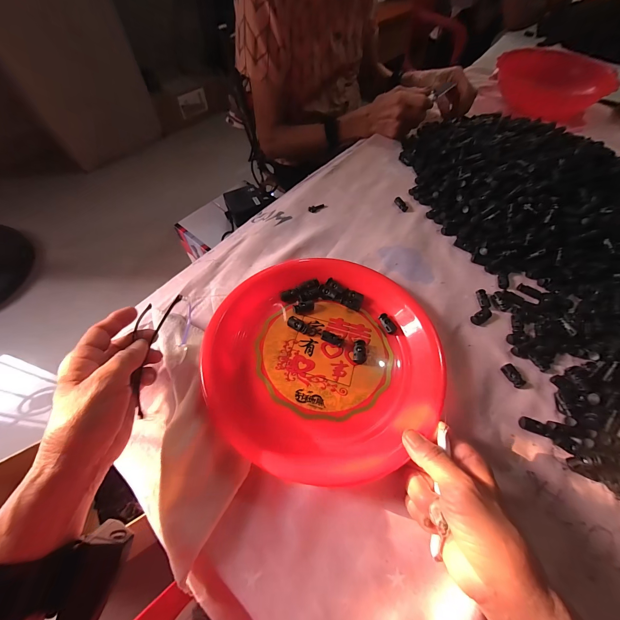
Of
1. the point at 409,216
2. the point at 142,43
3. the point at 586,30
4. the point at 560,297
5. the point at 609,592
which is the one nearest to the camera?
the point at 609,592

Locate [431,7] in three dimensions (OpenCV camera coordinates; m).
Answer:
(0.423, -1.051, 0.969)

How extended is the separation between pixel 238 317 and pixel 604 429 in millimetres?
415

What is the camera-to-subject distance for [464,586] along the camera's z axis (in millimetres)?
204

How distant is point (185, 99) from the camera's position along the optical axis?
126.1cm

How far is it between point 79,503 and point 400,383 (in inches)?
11.83

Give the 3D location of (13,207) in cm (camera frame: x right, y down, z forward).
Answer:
(-133.9, -46.5, 126.2)

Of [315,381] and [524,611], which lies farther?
[315,381]

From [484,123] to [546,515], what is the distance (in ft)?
1.931

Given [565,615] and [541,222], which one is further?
[541,222]

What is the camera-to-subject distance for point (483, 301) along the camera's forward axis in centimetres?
37.7

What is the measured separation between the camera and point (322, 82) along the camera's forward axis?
628 millimetres

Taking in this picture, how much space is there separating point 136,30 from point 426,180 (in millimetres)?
1482

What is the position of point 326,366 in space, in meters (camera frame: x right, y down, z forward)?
(0.019, 0.065, 0.318)

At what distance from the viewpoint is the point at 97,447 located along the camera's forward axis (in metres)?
0.214

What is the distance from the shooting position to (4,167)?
47.12 inches

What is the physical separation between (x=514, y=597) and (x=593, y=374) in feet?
0.865

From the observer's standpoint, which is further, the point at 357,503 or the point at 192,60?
the point at 192,60

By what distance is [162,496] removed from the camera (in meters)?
0.249

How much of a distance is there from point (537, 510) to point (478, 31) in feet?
4.314

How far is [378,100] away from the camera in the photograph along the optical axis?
0.550 metres

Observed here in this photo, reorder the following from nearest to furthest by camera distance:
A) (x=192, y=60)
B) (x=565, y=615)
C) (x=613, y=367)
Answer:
1. (x=565, y=615)
2. (x=613, y=367)
3. (x=192, y=60)

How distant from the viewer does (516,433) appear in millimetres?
302
